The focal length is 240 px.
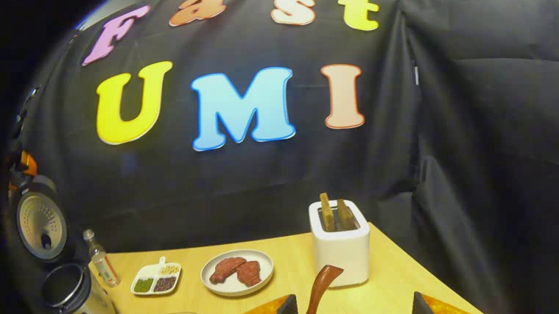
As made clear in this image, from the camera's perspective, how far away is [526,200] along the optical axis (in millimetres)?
426

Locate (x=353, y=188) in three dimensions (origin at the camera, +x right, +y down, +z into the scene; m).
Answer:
(0.294, 0.141, 0.897)

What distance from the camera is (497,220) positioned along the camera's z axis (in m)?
0.519

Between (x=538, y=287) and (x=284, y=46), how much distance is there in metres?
1.372

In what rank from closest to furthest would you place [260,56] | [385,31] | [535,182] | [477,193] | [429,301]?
[429,301] → [535,182] → [477,193] → [260,56] → [385,31]

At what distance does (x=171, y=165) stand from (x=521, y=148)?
117.8 centimetres

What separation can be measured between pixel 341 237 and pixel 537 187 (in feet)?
2.176

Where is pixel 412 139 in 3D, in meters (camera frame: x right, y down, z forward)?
(0.556, -0.105, 0.896)

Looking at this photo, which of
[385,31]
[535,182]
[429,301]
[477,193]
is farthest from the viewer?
[385,31]

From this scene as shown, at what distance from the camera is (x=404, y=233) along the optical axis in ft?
2.725

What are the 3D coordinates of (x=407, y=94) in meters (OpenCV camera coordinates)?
(0.535, -0.343, 0.913)

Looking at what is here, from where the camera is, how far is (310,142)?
2.843 feet

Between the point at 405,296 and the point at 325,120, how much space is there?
71.6cm

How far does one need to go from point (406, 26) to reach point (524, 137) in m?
0.913

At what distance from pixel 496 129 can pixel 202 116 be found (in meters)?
1.019

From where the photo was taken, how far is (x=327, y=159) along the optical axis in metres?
0.876

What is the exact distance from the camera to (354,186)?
0.898 metres

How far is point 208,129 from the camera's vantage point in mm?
801

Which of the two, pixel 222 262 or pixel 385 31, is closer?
pixel 222 262

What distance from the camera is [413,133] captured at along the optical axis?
35.35 inches

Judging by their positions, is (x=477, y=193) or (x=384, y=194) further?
(x=384, y=194)

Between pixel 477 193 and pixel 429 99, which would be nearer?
pixel 477 193

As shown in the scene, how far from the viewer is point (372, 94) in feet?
3.019
